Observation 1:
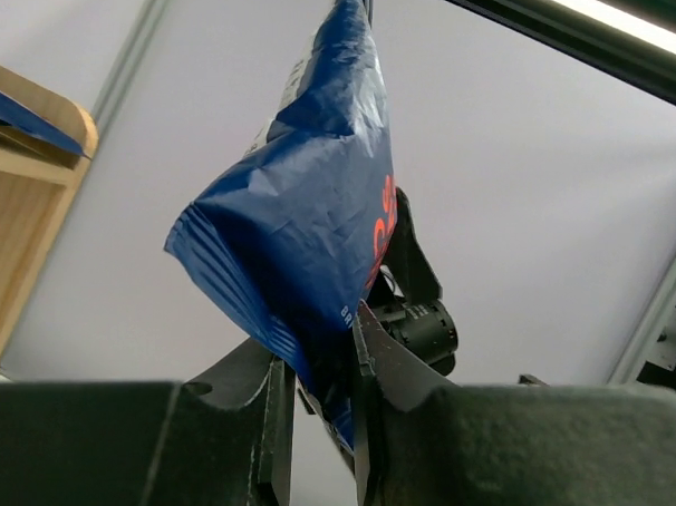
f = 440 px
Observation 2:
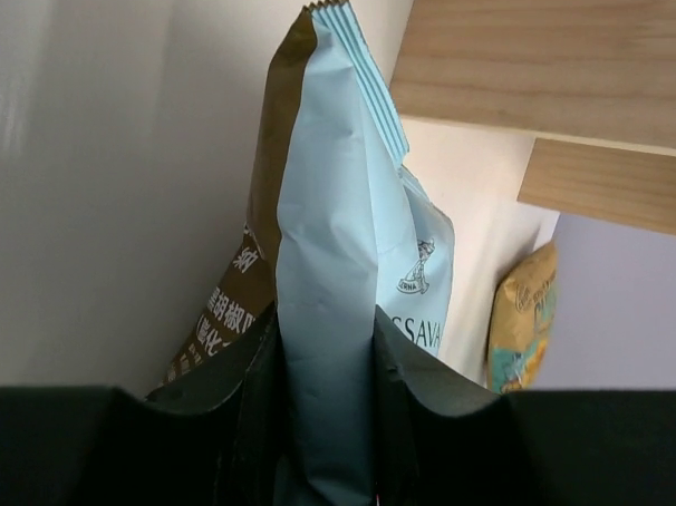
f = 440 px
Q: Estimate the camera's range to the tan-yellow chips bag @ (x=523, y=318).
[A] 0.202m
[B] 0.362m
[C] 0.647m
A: [C] 0.647m
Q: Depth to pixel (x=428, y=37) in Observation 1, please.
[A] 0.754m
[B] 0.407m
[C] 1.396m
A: [A] 0.754m
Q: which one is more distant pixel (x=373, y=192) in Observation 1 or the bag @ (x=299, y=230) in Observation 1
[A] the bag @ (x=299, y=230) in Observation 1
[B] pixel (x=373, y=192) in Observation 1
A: [B] pixel (x=373, y=192) in Observation 1
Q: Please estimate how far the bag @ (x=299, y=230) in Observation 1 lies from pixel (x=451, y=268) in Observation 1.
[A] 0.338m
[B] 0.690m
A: [B] 0.690m
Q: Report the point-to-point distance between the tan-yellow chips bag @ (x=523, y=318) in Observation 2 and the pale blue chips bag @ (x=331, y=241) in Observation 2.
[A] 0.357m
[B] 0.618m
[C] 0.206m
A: [B] 0.618m
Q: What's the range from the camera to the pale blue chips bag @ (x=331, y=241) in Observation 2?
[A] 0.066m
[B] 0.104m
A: [B] 0.104m
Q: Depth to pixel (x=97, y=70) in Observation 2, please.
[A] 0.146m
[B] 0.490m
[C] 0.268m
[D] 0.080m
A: [A] 0.146m
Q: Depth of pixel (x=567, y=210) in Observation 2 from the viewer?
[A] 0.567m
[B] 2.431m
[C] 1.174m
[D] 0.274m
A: [A] 0.567m
